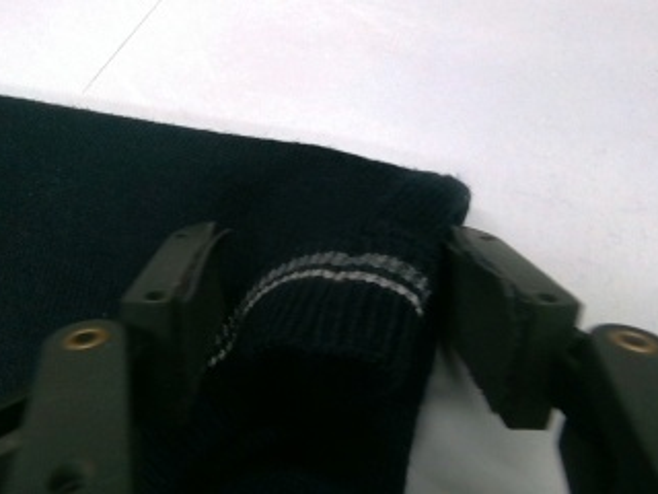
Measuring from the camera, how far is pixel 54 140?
175 mm

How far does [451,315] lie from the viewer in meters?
0.10

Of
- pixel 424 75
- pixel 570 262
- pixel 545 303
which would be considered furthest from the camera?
pixel 424 75

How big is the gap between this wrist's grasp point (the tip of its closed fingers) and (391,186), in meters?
0.04

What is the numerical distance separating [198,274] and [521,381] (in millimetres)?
61

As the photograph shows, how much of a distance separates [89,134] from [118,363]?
0.478 feet

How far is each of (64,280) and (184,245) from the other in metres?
0.08

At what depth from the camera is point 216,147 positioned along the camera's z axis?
0.16 m

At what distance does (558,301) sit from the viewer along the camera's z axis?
2.98 inches

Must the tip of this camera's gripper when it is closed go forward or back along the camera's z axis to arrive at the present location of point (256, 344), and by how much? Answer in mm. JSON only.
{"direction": "back", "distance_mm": 22}

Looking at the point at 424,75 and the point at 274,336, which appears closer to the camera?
the point at 274,336

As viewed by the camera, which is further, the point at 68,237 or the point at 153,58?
the point at 153,58

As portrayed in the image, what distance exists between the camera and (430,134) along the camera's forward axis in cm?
16.5

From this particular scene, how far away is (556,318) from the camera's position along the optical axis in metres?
0.07

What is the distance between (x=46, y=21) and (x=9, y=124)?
6.7 centimetres

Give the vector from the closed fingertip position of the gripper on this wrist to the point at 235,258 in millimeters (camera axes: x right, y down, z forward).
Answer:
(-29, -3, 24)

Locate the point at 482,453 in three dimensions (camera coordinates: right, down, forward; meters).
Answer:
(0.042, 0.057, 0.127)

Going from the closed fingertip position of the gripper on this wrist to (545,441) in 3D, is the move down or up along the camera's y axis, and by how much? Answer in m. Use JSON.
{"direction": "down", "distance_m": 0.044}

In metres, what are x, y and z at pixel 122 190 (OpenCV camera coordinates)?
(-0.078, -0.021, 0.162)

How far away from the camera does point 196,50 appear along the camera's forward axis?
0.19 metres

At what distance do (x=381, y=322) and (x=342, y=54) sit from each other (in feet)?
0.44

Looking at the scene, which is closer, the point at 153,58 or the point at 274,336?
the point at 274,336

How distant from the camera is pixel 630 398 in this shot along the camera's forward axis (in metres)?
0.06

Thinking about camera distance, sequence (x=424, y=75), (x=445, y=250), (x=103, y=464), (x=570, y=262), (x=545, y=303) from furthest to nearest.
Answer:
(x=424, y=75) → (x=570, y=262) → (x=445, y=250) → (x=545, y=303) → (x=103, y=464)

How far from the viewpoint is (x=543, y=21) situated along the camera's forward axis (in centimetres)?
18.3

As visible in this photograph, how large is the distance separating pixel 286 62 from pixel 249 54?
18mm

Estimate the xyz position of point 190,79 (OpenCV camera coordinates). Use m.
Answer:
(-0.060, -0.072, 0.187)
